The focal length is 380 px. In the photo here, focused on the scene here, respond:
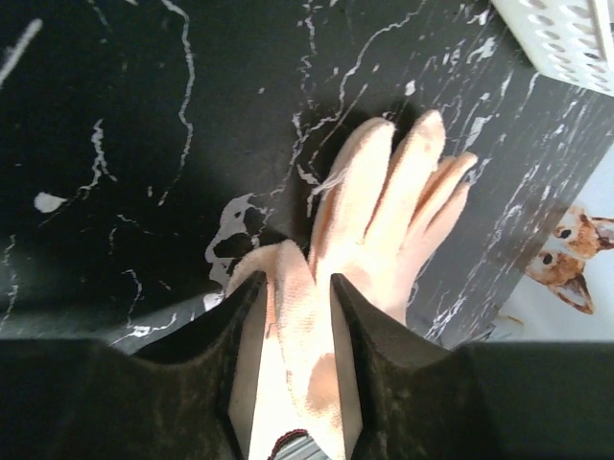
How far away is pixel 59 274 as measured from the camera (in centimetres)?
10.0

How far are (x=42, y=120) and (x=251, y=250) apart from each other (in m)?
0.08

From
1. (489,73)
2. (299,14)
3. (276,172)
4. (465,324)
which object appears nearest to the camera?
(299,14)

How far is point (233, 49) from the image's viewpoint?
9.9 centimetres

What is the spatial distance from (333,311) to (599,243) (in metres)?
0.62

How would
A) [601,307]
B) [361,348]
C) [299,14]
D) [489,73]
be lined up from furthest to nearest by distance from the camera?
1. [601,307]
2. [489,73]
3. [299,14]
4. [361,348]

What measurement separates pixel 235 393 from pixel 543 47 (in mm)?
202

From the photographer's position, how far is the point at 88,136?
88 millimetres

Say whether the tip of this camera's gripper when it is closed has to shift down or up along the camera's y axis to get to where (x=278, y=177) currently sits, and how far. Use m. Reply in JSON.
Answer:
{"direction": "up", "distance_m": 0.038}

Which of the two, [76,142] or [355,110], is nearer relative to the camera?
[76,142]

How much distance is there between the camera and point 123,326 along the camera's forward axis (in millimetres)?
123

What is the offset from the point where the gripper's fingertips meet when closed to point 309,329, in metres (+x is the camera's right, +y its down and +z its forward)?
(0.005, 0.021, 0.005)

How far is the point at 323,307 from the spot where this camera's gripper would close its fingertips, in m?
0.03

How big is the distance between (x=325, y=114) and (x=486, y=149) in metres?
0.15

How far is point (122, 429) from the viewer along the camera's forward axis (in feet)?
0.12

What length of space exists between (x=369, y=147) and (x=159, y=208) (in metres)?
0.08

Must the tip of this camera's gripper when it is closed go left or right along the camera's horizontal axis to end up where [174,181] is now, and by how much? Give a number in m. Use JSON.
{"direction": "left", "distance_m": 0.035}

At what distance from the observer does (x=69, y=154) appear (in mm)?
87

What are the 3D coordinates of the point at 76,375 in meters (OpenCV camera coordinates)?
(-0.019, 0.012, 0.032)

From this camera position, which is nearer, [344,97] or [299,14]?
[299,14]

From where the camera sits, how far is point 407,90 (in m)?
0.16

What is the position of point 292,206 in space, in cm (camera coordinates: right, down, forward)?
(-0.3, -1.0, 14.7)

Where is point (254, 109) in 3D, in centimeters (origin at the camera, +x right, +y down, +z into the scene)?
(-1.4, -3.7, 11.3)

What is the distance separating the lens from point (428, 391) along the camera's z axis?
4.1cm

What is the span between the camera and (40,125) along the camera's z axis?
0.08 metres

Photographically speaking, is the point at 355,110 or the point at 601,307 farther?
the point at 601,307

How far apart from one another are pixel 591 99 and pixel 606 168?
0.30 meters
